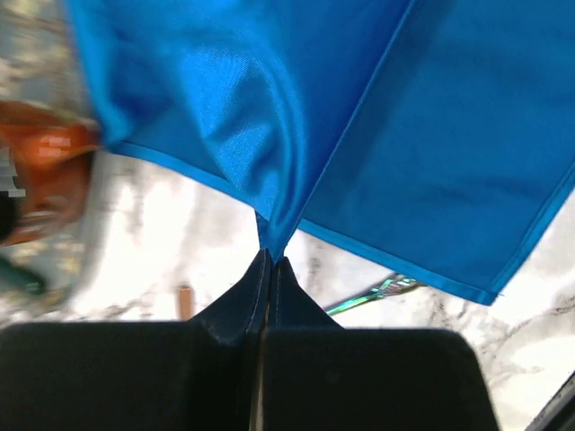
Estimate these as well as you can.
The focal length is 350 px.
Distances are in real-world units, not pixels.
1. How far does the spot at pixel (484, 122) sit from the spot at pixel (529, 296)?
10.6cm
2. Estimate depth: the spot at pixel (484, 122).
18.1cm
3. Which has the larger distance to the camera, the spot at pixel (107, 44) or the spot at pixel (340, 363)?
the spot at pixel (107, 44)
4. Guess how far the spot at pixel (464, 308) is from the lens.
21.4cm
5. What distance is the spot at pixel (437, 199) from the camera at?
19.5cm
